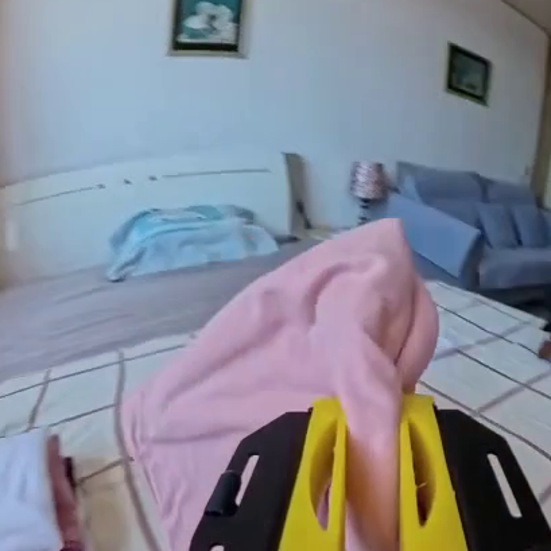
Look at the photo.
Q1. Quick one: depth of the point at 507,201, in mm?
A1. 3801 millimeters.

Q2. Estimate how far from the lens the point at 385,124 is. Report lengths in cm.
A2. 331.8 centimeters.

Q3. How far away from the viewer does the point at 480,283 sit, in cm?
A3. 261.9 centimeters.

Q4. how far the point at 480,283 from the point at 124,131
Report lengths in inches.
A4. 108.1 inches.

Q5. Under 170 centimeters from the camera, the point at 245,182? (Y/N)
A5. N.

